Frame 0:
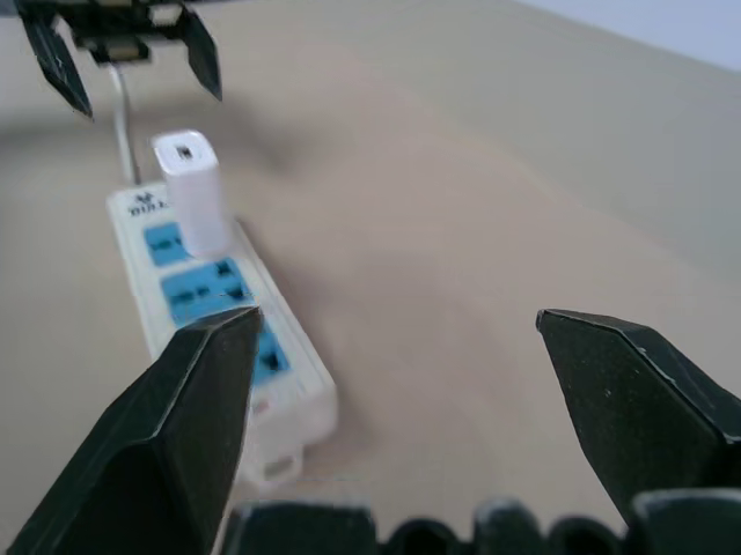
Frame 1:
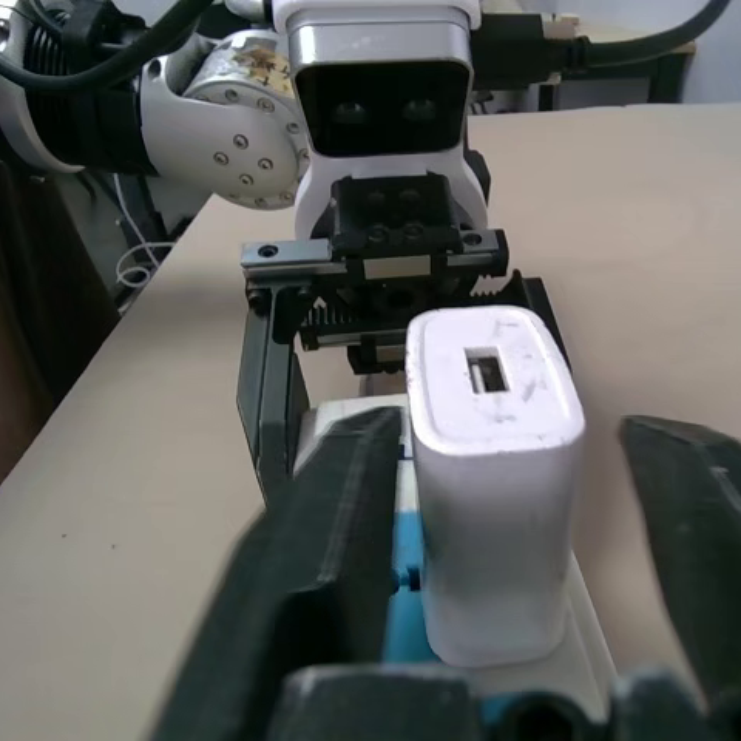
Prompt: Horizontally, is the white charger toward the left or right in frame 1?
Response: right

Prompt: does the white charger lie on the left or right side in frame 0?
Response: left

